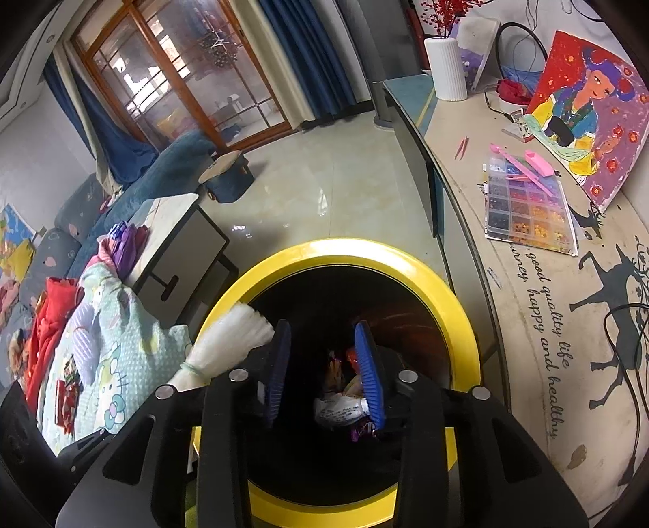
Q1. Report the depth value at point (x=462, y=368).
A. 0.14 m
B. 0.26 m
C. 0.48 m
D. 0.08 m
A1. A

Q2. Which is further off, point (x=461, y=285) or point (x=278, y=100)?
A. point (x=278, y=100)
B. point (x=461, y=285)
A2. A

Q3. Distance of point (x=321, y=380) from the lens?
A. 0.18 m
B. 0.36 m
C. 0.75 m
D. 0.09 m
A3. B

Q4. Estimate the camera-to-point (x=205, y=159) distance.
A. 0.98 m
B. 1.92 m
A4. B

